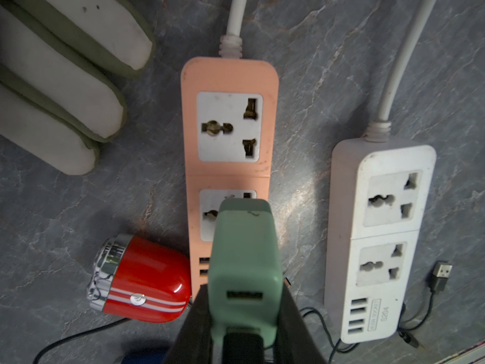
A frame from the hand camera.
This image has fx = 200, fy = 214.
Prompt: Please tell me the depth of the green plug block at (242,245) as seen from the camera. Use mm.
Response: Estimated at 75 millimeters.

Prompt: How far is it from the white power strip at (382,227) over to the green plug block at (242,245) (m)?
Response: That's roughly 0.111 meters.

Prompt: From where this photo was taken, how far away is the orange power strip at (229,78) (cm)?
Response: 9.5 centimeters, roughly.

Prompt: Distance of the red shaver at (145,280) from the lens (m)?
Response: It's about 0.138 meters away.

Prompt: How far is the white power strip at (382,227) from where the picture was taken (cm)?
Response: Around 13.4 centimeters.

